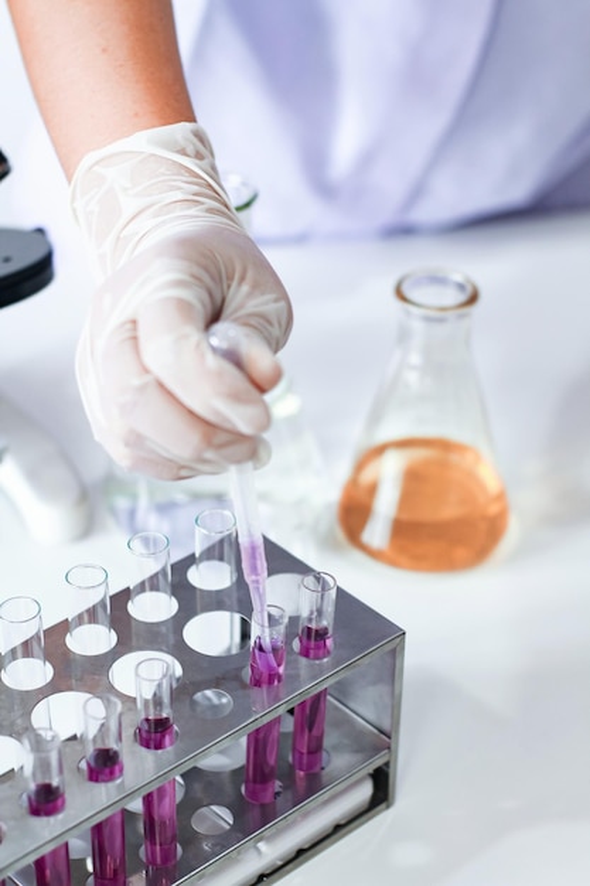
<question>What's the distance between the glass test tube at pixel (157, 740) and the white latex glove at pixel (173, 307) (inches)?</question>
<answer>7.5</answer>
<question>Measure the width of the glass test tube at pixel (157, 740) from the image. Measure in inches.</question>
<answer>0.5</answer>
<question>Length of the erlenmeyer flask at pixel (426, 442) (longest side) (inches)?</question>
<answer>6.7</answer>
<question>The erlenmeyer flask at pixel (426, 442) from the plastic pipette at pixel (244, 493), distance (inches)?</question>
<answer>11.7</answer>
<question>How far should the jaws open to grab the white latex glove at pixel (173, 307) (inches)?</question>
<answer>3.4</answer>
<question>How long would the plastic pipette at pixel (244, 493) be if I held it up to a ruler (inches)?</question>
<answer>5.8</answer>
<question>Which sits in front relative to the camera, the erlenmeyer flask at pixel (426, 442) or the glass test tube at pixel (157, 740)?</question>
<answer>glass test tube</answer>
